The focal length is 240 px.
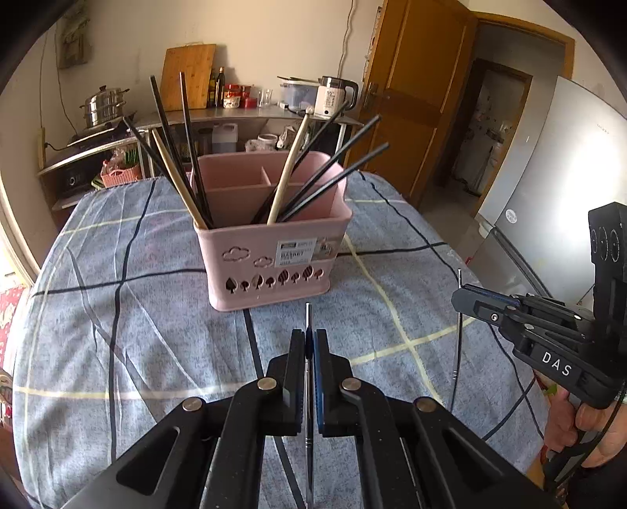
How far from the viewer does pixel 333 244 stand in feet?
0.802

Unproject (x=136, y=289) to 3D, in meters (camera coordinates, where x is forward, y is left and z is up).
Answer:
(0.244, 0.219, -0.019)

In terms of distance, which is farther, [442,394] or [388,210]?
[388,210]

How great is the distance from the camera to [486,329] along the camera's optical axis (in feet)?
0.949

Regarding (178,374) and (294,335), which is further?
(178,374)

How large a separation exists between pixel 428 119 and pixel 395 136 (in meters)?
0.308

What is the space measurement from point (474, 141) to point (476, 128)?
0.218 meters

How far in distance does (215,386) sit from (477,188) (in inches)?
170.96

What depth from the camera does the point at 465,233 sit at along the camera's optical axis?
206.8cm

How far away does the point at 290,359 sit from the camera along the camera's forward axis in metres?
0.094

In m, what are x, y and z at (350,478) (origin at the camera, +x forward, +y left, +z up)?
(0.155, -0.035, -0.182)

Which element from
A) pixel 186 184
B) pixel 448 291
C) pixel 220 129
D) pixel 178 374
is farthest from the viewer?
pixel 220 129

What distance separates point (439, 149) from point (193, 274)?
1.937 metres

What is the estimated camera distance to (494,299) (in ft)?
0.438

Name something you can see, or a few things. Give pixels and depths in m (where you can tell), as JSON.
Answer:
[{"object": "fridge", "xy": [557, 188]}, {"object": "blue-grey checked cloth", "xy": [118, 333], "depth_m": 0.201}, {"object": "pink utensil basket", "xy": [270, 255], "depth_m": 0.225}, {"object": "steel pot", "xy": [104, 106]}, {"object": "wooden door", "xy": [408, 110], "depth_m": 1.195}, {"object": "metal chopstick", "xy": [308, 317]}]

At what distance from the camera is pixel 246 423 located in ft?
0.199

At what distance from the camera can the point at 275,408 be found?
73 mm

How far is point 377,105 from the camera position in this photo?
1.131m
